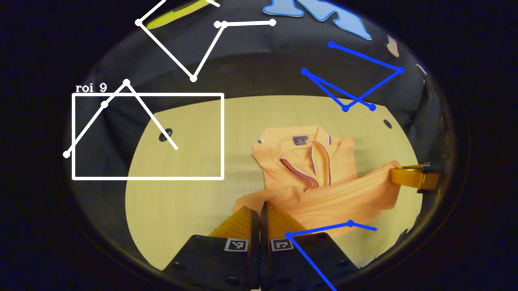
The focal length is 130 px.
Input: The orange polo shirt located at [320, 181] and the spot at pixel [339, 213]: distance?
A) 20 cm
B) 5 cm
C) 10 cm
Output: C)
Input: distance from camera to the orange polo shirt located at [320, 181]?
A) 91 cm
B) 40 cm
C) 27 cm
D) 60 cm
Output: C)
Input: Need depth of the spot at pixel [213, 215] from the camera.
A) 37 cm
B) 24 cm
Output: B)
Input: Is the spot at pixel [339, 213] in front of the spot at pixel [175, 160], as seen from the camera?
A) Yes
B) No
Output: A)
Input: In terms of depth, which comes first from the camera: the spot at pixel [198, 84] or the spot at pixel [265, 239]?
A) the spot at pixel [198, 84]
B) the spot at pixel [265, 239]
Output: B)
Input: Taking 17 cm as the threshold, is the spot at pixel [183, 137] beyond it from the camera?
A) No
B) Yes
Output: B)
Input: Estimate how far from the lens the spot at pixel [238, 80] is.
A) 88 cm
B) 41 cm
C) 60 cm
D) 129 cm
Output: B)
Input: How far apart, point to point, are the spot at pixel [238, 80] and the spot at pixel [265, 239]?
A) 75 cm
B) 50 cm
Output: B)
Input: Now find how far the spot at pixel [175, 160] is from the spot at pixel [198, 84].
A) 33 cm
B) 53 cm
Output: A)
